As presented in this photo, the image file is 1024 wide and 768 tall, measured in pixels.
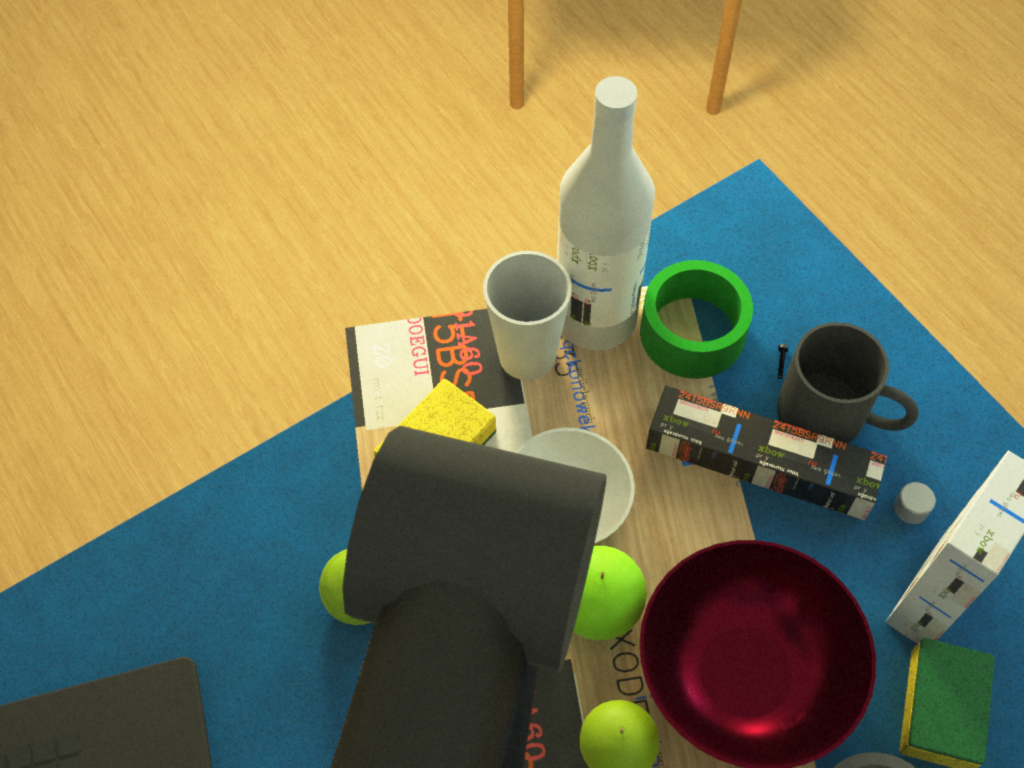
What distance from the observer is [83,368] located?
7.095 feet

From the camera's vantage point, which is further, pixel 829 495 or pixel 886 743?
pixel 829 495

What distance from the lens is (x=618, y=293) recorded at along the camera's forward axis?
1067 millimetres

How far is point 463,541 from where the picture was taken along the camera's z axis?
511 mm

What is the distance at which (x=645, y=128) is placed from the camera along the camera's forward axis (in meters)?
2.405

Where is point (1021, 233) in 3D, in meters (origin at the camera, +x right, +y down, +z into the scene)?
(0.925, -0.273, 2.277)

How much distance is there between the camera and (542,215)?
2.309 meters

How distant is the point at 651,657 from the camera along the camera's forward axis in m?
0.965

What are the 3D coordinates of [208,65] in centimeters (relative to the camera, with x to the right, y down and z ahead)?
(-60.4, -63.4, 249.6)

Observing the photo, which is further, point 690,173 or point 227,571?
point 690,173

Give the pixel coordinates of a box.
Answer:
(965,555)

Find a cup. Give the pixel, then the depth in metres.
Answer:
(527,299), 1.112 metres

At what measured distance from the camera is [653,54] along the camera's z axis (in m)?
2.497

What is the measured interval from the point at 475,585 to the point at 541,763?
505 mm

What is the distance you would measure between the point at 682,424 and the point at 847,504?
15.2 cm

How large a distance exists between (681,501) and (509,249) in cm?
125.8

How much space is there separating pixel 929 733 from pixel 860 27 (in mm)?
1901

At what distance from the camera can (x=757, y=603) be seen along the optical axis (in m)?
1.015

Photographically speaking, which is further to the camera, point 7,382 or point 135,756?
point 7,382
